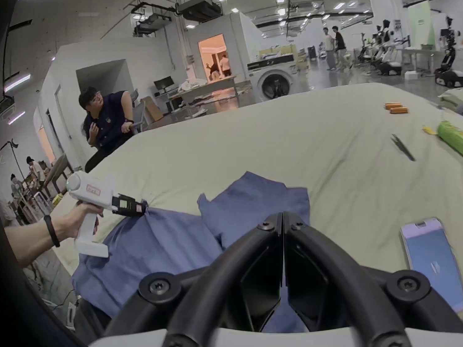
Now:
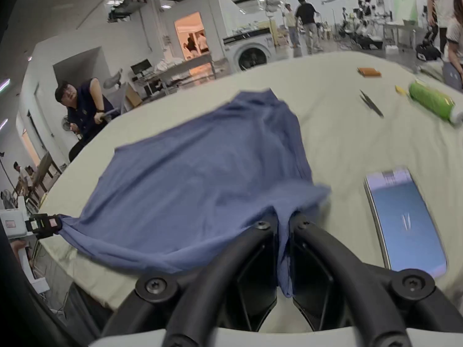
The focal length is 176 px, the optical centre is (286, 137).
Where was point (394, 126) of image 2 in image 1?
[425, 171]
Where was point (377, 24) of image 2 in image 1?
[396, 50]
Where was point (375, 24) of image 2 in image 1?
[393, 50]
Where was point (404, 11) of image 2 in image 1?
[422, 35]
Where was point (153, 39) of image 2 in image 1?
[176, 58]
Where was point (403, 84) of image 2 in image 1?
[431, 124]
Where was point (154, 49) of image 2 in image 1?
[177, 67]
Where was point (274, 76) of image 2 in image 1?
[301, 109]
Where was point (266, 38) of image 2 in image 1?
[290, 65]
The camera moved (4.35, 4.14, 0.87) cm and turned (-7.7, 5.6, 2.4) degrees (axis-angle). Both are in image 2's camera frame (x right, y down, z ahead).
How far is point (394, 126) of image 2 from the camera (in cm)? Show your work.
In image 1: (425, 171)
Lens distortion: too large to triangulate
Depth ~ 32.1 cm
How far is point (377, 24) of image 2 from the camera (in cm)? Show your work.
In image 1: (396, 50)
Lens distortion: too large to triangulate
Depth ~ 387.8 cm
